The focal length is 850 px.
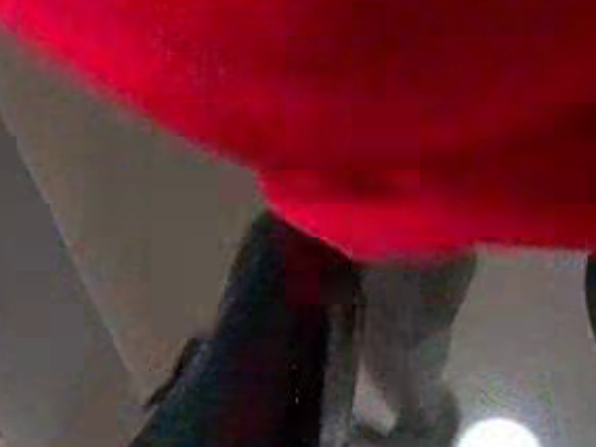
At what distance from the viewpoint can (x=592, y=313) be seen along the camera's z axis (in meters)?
0.083

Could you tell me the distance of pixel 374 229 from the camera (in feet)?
0.228

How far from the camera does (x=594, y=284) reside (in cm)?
8.1

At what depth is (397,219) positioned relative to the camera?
68 mm

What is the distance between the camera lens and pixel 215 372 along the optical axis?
0.214 ft

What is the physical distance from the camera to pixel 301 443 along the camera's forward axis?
63 millimetres

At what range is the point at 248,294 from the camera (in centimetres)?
7.0
